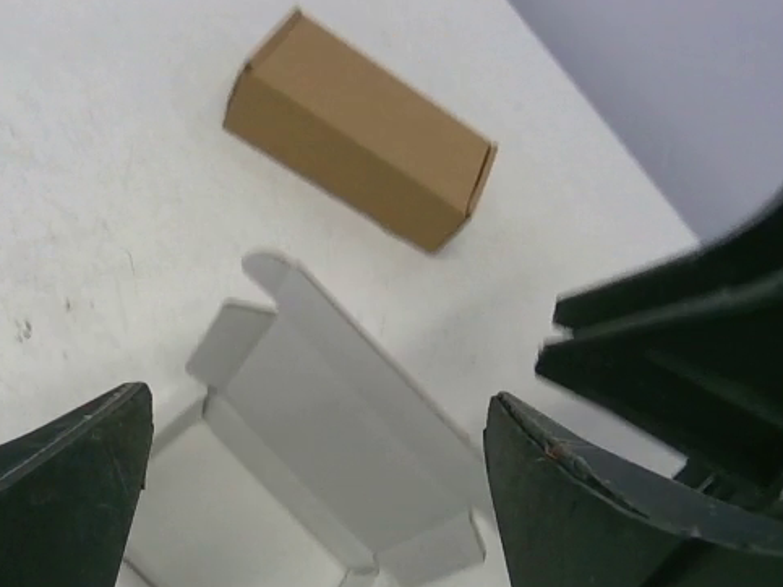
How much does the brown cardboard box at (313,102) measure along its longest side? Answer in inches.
7.0

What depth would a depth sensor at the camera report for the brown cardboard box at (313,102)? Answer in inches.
16.5

